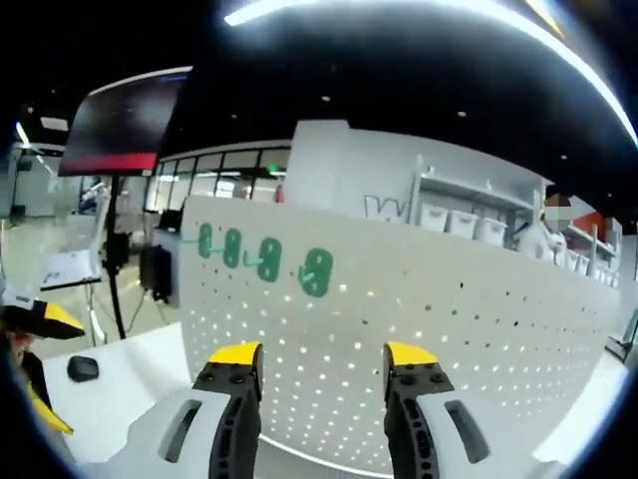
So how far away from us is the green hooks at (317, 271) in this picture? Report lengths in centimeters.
19.0 centimeters
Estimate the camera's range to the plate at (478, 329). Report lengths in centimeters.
14.2 centimeters
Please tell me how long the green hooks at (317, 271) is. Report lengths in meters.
0.045 meters
